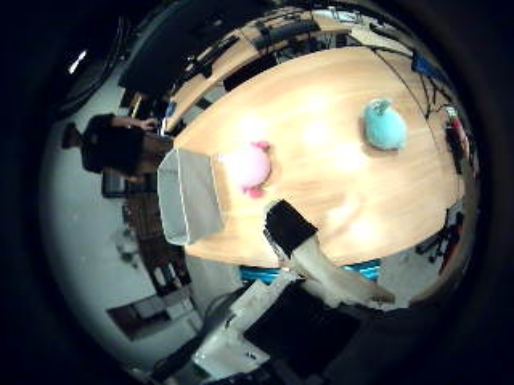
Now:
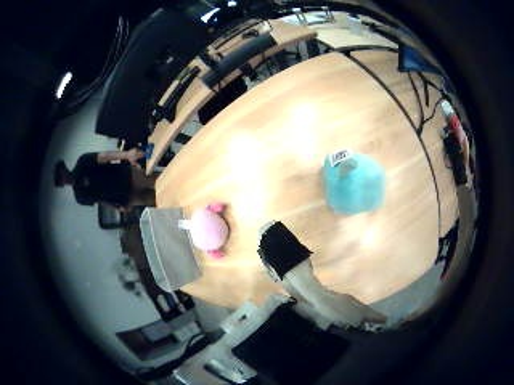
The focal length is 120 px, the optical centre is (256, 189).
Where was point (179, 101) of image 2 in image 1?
[215, 62]
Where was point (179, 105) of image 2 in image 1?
[215, 65]
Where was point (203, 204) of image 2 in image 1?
[239, 148]
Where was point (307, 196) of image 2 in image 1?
[348, 137]
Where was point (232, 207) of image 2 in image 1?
[275, 147]
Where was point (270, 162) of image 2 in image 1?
[316, 110]
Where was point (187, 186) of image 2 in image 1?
[219, 134]
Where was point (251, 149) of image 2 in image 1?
[298, 100]
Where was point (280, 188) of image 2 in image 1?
[325, 130]
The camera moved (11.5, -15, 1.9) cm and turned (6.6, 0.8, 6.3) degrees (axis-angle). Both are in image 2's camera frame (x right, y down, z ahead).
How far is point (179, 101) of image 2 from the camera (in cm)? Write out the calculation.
Match in image 1: (215, 62)
Lens distortion: too large to triangulate
Estimated depth ≈ 50.0 cm
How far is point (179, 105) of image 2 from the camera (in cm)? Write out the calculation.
Match in image 1: (215, 65)
Lens distortion: too large to triangulate
Estimated depth ≈ 49.2 cm
